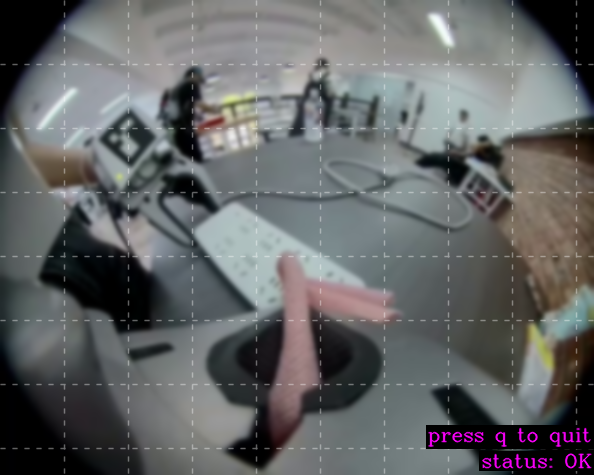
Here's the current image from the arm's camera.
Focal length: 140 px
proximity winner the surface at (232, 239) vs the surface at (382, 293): the surface at (382, 293)
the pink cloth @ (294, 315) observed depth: 8.2 cm
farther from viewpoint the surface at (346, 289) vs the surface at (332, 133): the surface at (332, 133)
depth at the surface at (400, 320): 12.1 cm
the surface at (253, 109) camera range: 233.9 cm
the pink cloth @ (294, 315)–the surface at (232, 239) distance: 12.0 cm
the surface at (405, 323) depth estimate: 11.8 cm
